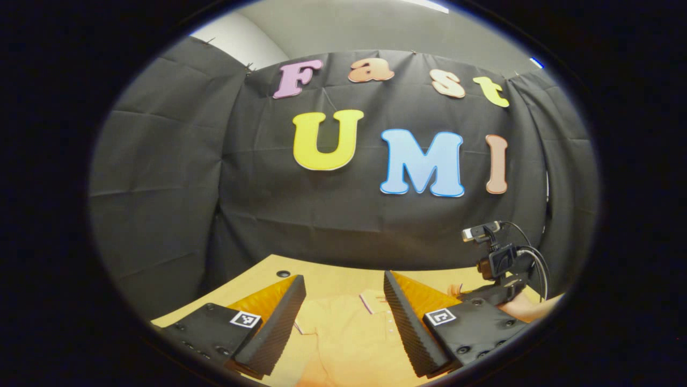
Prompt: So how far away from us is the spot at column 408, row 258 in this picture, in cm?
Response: 68.6

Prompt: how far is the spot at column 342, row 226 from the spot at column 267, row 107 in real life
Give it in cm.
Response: 88.9

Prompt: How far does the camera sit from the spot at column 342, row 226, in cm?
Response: 74.3

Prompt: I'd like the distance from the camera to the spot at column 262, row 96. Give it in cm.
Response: 83.0

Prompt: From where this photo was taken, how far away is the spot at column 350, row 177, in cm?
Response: 72.8

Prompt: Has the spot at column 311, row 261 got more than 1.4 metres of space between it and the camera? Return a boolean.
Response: false

